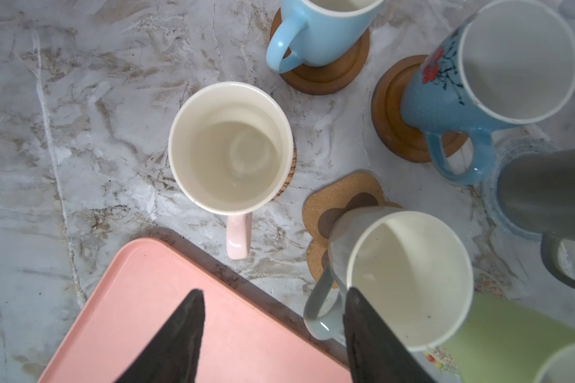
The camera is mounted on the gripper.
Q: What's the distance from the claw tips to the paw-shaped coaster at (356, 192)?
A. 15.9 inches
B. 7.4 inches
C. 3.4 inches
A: B
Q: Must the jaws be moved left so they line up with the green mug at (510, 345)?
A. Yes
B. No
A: B
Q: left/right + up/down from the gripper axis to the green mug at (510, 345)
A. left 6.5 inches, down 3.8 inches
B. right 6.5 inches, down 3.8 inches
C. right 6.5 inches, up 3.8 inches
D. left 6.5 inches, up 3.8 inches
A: B
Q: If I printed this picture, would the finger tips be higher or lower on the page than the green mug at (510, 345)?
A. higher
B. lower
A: A
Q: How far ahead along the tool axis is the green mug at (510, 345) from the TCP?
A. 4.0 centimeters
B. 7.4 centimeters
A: A
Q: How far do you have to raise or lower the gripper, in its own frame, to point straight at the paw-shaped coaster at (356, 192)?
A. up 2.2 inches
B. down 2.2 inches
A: B
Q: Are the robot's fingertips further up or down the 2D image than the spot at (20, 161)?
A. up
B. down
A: B
